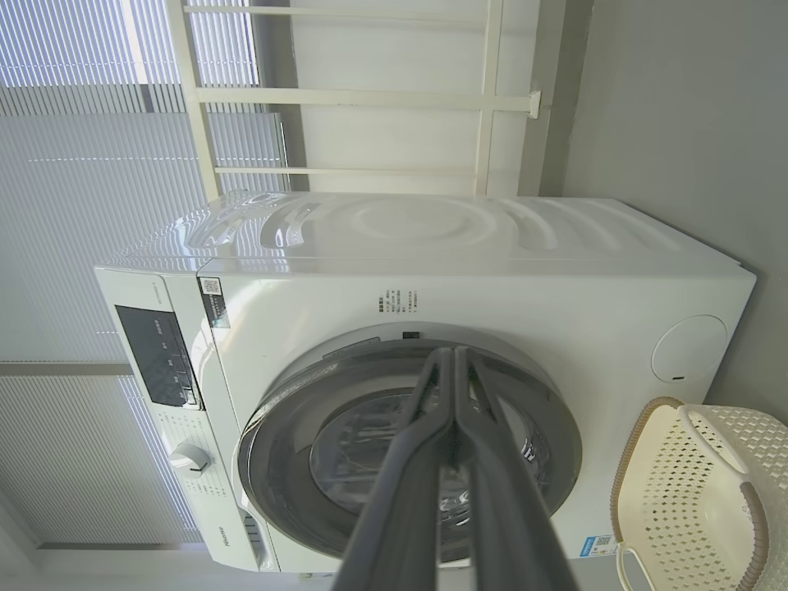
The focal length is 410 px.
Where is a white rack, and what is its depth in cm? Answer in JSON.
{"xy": [487, 103], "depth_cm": 108.7}
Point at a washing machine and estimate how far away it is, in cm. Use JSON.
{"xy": [290, 298], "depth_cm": 43.4}
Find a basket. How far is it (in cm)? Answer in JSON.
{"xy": [735, 511], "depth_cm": 54.5}
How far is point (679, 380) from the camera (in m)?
0.539
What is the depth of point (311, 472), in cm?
55.1
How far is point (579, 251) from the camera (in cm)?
49.6
